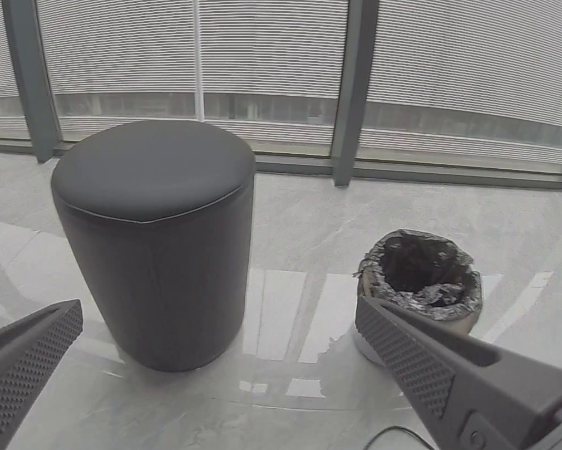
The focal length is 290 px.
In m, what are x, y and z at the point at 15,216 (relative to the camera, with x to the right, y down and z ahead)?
(-0.919, 0.020, 0.758)

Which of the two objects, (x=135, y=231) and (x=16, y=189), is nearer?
(x=135, y=231)

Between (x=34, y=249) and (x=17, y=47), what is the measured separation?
33.87 inches

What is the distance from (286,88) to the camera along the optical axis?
0.999m

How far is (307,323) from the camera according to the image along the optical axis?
69.2cm

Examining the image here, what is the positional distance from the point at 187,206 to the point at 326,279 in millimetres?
551

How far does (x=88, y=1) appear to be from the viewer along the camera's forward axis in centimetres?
73.4

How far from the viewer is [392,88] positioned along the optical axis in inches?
39.27

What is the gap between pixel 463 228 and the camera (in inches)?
37.89

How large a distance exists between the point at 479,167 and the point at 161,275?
1.376 meters

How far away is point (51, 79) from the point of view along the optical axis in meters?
0.926

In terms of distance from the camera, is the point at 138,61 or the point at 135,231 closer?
the point at 135,231

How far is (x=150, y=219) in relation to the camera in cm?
31.9

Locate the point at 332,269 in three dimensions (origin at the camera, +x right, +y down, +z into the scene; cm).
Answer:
(14.3, 12.5, 82.5)

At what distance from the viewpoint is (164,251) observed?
0.349 meters

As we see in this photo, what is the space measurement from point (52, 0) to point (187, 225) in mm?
1260

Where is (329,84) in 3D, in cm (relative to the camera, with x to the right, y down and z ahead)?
(19.6, -50.1, 98.8)

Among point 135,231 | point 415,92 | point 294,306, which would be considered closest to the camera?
point 135,231

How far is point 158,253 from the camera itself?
34.9 centimetres

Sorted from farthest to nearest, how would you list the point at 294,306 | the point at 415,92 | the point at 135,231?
the point at 415,92, the point at 294,306, the point at 135,231

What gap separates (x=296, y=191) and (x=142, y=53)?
80.8 cm

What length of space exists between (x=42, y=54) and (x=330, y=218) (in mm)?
1391
